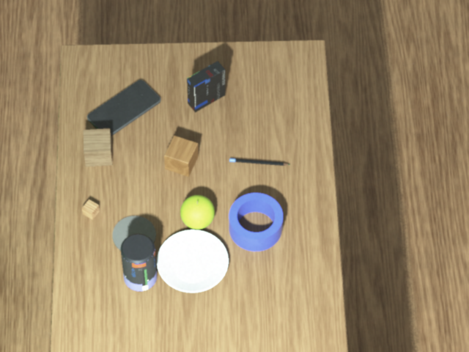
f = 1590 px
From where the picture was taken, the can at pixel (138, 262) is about 3.04 m away.
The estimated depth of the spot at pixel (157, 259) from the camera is 3.18 m.
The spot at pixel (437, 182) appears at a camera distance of 4.01 m.
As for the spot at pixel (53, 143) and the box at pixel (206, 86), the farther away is the spot at pixel (53, 143).
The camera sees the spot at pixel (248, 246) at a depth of 3.17 m.
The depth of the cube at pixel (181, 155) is 3.24 m.
